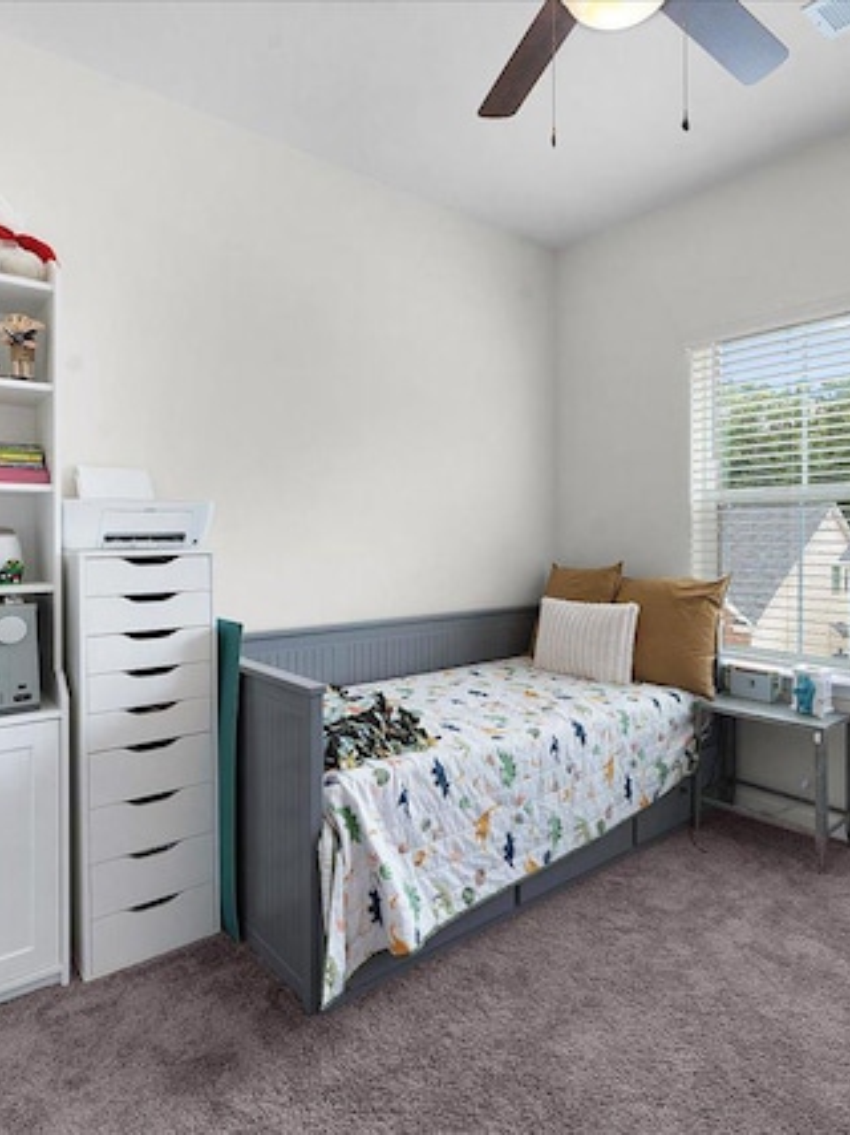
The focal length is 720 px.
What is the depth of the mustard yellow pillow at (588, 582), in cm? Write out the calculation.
Opposite edges: (545, 582), (621, 582)
Real size ≈ 36.3 cm
Apparent size = 621 - 545 = 76 px
Depth = focal length · real size / apparent size = 720 · 36.3 / 76 = 343.9 cm
